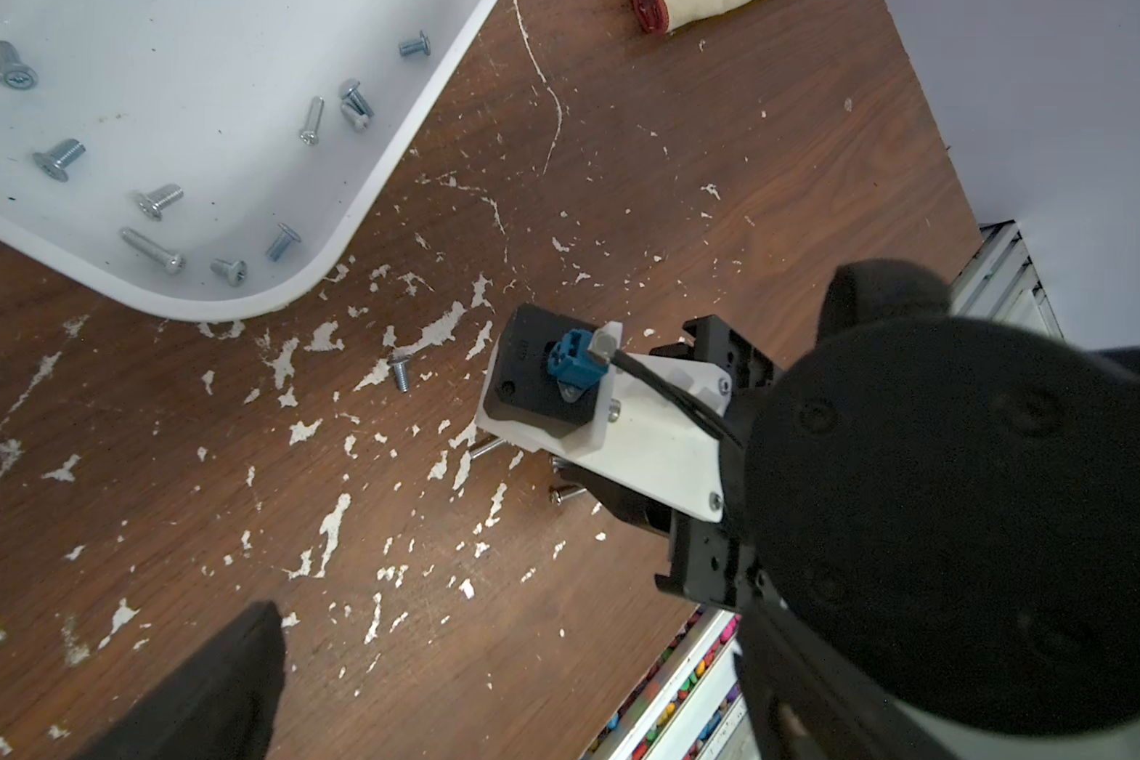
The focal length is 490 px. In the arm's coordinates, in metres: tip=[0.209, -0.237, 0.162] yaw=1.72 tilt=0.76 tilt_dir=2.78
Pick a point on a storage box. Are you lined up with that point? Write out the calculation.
Storage box: pixel (178, 10)
Where the gripper would land if lowered straight down: (371, 521)
Gap right in the image ≈ -0.096 m
Gap up in the image ≈ 0.210 m
Image right, in the arm's axes = (cos(yaw), sin(yaw)) = (cos(1.72), sin(1.72)) = (-0.149, 0.989)
Image up, in the arm's axes = (-sin(yaw), cos(yaw)) = (-0.989, -0.149)
Move = gap right · image right + gap up · image up = -0.096 · (-0.149, 0.989) + 0.210 · (-0.989, -0.149) = (-0.193, -0.126) m
Goal = tip + move = (0.209, -0.237) + (-0.193, -0.126) = (0.016, -0.363) m
Length of the move = √((-0.193)² + (-0.126)²) = 0.230 m
Lined up (within 0.02 m)? 0.230 ≥ 0.02, so no
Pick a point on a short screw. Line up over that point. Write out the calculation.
Short screw: pixel (399, 373)
Where the gripper would land if lowered straight down: (371, 521)
Gap right in the image ≈ 0.010 m
Gap up in the image ≈ 0.064 m
Image right, in the arm's axes = (cos(yaw), sin(yaw)) = (cos(1.72), sin(1.72)) = (-0.149, 0.989)
Image up, in the arm's axes = (-sin(yaw), cos(yaw)) = (-0.989, -0.149)
Move = gap right · image right + gap up · image up = 0.010 · (-0.149, 0.989) + 0.064 · (-0.989, -0.149) = (-0.065, 0.000) m
Goal = tip + move = (0.209, -0.237) + (-0.065, 0.000) = (0.144, -0.237) m
Length of the move = √((-0.065)² + 0.000²) = 0.065 m
Lined up before moving (within 0.02 m)? 0.065 ≥ 0.02, so no
